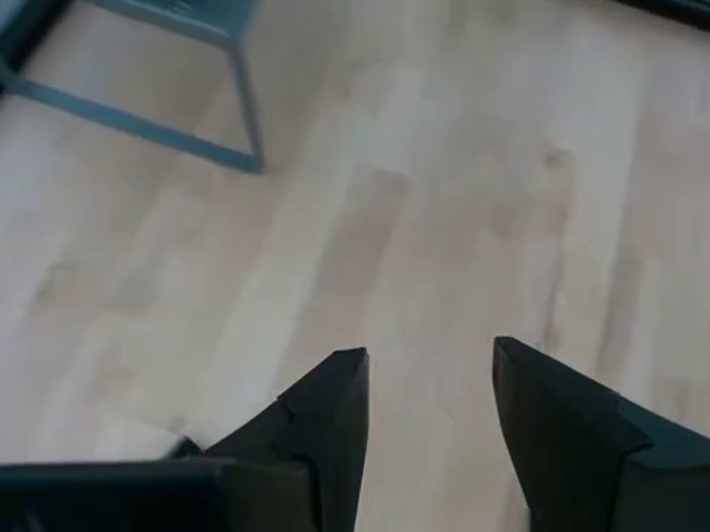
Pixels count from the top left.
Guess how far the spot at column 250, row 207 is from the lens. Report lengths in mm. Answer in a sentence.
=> Measured from the camera, the spot at column 250, row 207 is 393 millimetres away.
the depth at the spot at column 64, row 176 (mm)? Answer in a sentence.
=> The range from the camera to the spot at column 64, row 176 is 394 millimetres.
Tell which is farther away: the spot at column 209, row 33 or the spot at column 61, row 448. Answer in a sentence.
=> In this photo, of the spot at column 209, row 33 and the spot at column 61, row 448, the more distant one is the spot at column 61, row 448.
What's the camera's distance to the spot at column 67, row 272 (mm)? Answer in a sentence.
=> The z-distance from the camera to the spot at column 67, row 272 is 369 millimetres.
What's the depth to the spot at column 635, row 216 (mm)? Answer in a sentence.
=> The spot at column 635, row 216 appears at a camera distance of 405 millimetres.
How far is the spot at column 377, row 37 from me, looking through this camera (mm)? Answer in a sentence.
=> The spot at column 377, row 37 is at a depth of 456 millimetres.
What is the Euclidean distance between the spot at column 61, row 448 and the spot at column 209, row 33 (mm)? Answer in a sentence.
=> Measured in 3D, the distance from the spot at column 61, row 448 to the spot at column 209, row 33 is 284 millimetres.
